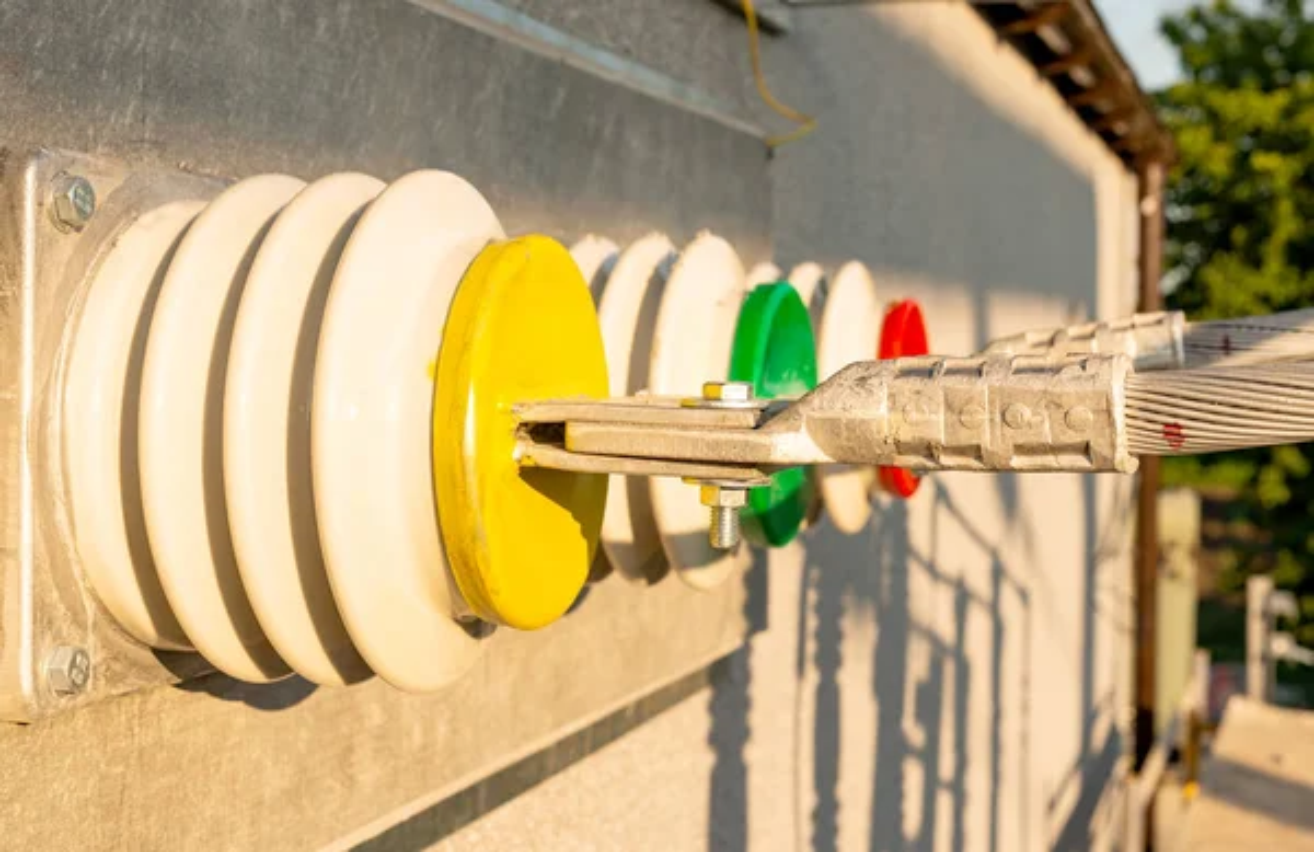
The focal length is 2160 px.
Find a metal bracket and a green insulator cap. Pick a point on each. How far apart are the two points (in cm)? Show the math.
Metal bracket: pixel (868, 421), depth ≈ 78.5 cm
Green insulator cap: pixel (771, 377), depth ≈ 107.6 cm
Difference across the image ≈ 3.0 cm
Depth difference = 107.6 - 78.5 = 29.1 cm
Straight-line distance = √(difference across the image² + depth difference²) = √(3.0² + 29.1²) = 29.3 cm
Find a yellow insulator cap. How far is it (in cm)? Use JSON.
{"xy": [478, 426], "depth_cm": 81.6}
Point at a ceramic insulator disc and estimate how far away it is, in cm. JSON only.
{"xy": [390, 426], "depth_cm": 81.4}
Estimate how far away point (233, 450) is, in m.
0.80
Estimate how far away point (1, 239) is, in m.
0.81
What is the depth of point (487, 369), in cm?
82.2
